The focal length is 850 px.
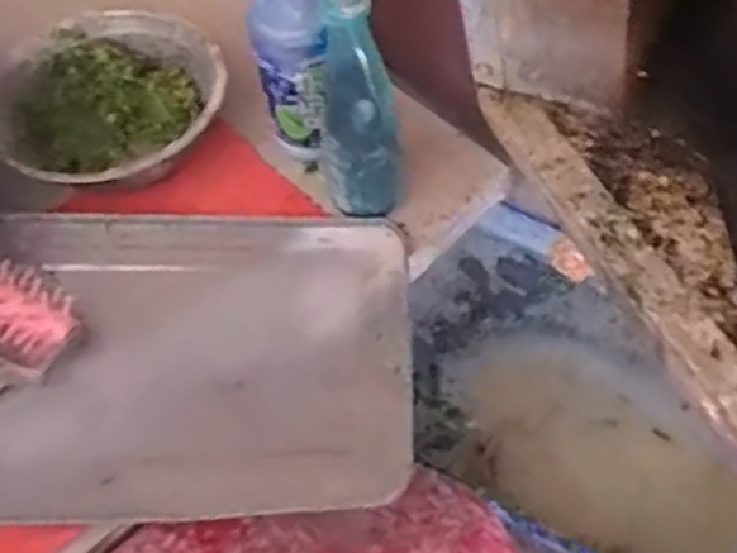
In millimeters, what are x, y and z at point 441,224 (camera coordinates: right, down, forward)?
(61, -43, 704)

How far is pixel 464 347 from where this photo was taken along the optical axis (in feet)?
3.066

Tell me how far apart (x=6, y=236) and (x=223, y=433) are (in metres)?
0.248

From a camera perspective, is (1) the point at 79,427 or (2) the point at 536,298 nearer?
(1) the point at 79,427

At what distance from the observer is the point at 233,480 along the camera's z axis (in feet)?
1.939

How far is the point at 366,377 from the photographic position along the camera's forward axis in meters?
0.621

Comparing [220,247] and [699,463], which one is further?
[699,463]

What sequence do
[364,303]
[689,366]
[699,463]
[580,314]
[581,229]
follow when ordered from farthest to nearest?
[580,314]
[699,463]
[364,303]
[581,229]
[689,366]

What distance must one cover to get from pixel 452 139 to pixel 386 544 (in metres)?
0.333

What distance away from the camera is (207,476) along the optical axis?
0.593 m

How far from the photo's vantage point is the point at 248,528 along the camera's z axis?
616 millimetres

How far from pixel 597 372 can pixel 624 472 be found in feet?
0.352

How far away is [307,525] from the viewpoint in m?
0.634

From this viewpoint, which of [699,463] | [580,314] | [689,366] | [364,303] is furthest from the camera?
[580,314]

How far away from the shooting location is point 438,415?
2.940 feet

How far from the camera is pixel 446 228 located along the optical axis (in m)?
0.705

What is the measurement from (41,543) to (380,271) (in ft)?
0.959

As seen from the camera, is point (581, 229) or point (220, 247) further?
point (220, 247)

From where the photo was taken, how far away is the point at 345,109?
604 mm

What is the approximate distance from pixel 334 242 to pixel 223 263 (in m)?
0.088

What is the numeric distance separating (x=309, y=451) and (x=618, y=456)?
437mm

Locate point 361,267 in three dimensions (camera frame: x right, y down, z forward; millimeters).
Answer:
(-4, -8, 674)

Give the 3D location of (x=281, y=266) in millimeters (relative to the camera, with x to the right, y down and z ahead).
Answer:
(-67, -9, 678)
